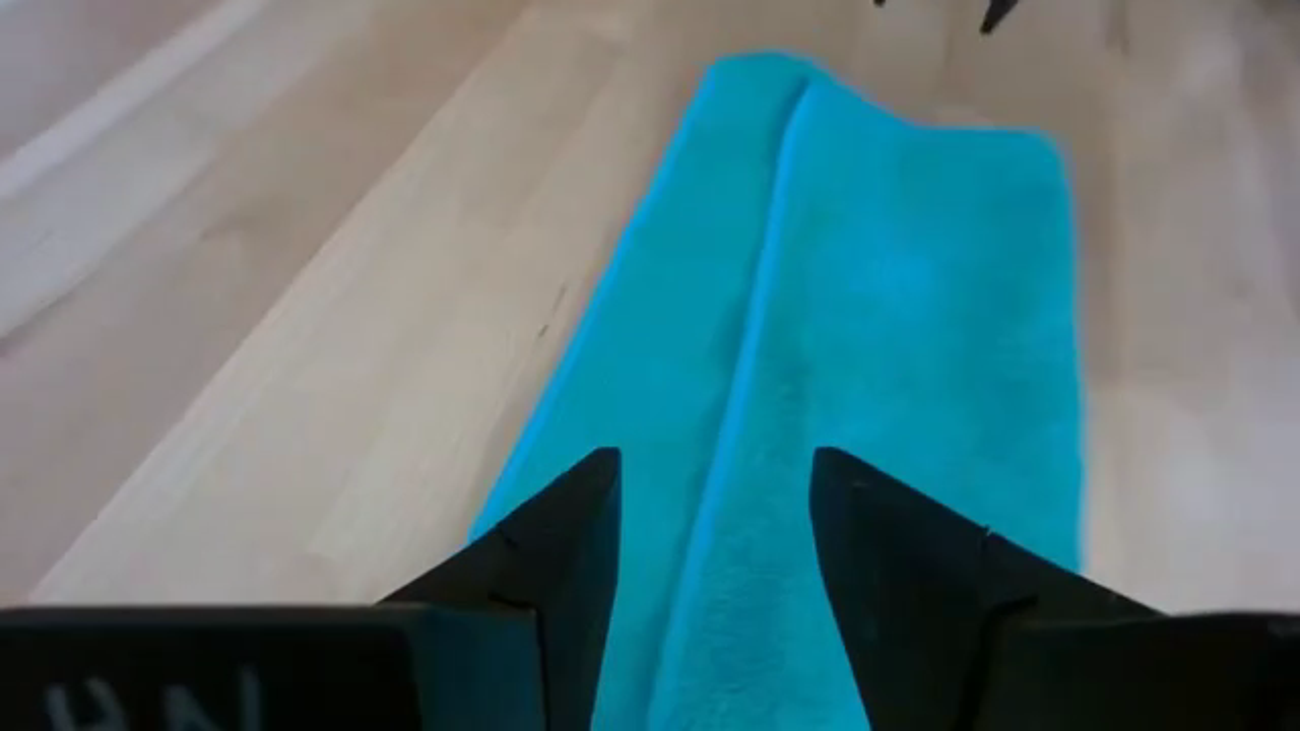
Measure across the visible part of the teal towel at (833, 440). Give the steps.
Physical size ≈ 17.8 cm
Edges: (588, 315), (1076, 565)
Apparent size = sqrt((1076 - 588)^2 + (565 - 315)^2) = 548 px
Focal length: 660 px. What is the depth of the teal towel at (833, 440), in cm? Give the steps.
Distance = focal length * physical size / apparent size = 660 * 17.8 / 548 = 21.4 cm
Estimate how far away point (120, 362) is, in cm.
18.0
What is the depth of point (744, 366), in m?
0.219
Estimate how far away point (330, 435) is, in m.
0.183
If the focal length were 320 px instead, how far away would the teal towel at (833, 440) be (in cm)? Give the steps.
Distance = focal length * physical size / apparent size = 320 * 17.8 / 548 = 10.4 cm
